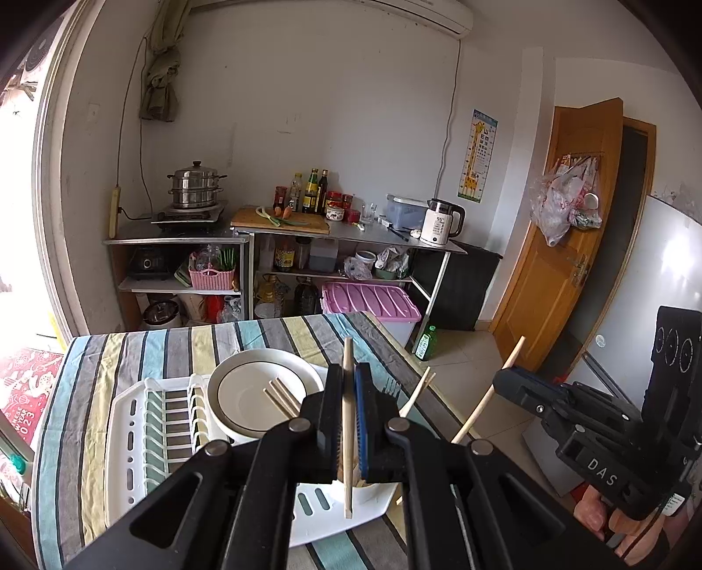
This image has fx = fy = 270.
In camera coordinates, the point at (502,127) has a depth of 5 ft.
Comparing the point at (173,157) and the point at (474,250), the more distant object is the point at (474,250).
From the viewpoint of this photo, the point at (232,182) is 4 ft away.
